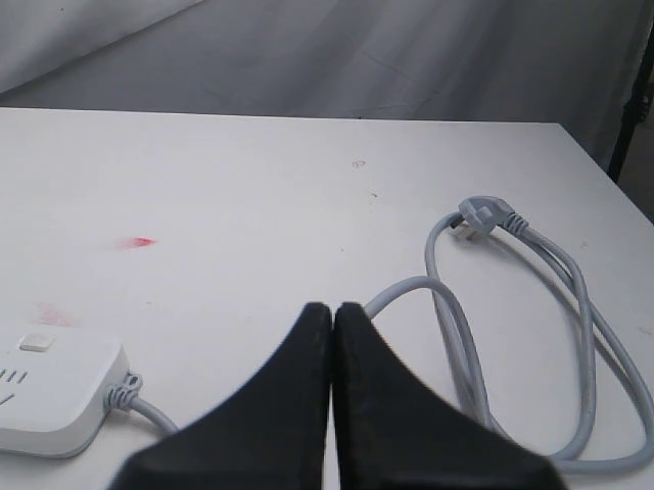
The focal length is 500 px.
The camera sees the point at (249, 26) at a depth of 0.875 meters.
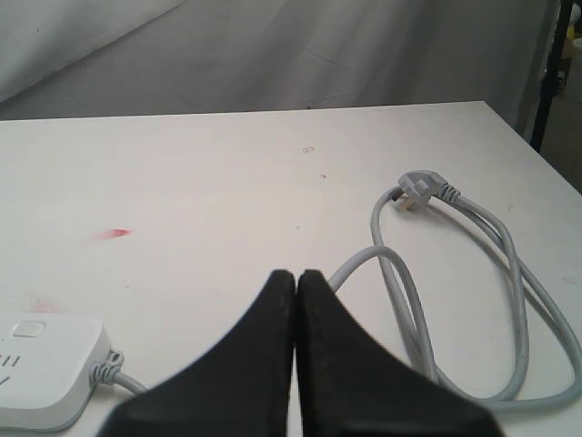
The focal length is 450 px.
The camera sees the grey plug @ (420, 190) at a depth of 0.435 meters.
